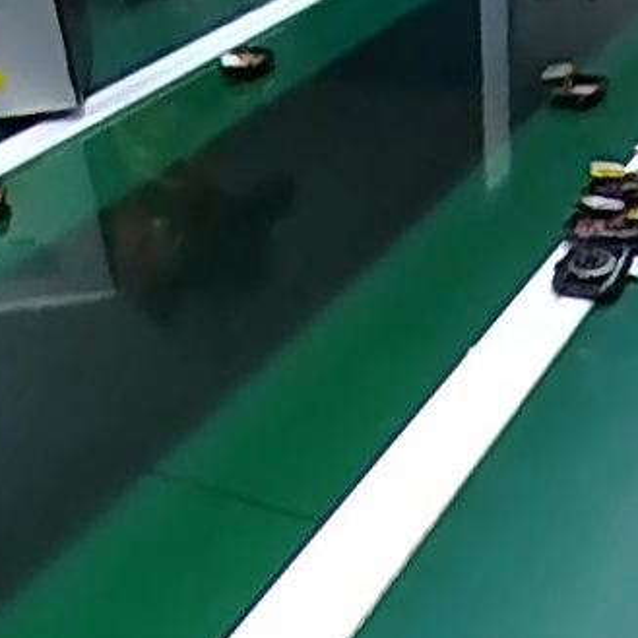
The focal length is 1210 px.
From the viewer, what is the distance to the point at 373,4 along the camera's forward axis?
1.444 metres

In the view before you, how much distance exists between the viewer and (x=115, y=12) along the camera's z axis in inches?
52.27

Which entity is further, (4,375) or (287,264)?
(287,264)

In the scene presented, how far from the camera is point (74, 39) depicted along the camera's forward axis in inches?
38.84

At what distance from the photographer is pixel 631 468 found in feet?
1.710

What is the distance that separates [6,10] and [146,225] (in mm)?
491

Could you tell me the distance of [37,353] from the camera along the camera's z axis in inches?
49.91

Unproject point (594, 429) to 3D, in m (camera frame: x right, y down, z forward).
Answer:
(0.126, 0.050, 0.547)

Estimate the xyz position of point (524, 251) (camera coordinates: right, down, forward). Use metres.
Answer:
(0.156, -0.052, 0.915)

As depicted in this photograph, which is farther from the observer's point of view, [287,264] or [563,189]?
[287,264]

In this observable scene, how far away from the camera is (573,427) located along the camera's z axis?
0.551 metres

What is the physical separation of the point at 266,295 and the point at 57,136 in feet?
1.958

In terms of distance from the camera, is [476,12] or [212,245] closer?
[212,245]

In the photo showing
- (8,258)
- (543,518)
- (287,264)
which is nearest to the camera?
(543,518)

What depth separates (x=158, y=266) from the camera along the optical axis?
1427 millimetres

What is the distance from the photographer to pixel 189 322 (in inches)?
57.89

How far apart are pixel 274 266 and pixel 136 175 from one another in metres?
0.264

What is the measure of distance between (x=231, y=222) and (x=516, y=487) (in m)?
0.952

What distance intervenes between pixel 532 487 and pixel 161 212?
0.945m

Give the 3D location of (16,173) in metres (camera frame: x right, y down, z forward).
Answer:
(-0.236, -0.113, 0.962)

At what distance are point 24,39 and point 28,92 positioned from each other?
4.2cm

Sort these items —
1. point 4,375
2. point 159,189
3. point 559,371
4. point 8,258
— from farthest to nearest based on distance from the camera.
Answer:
point 159,189 → point 4,375 → point 8,258 → point 559,371

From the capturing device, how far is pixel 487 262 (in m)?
0.925
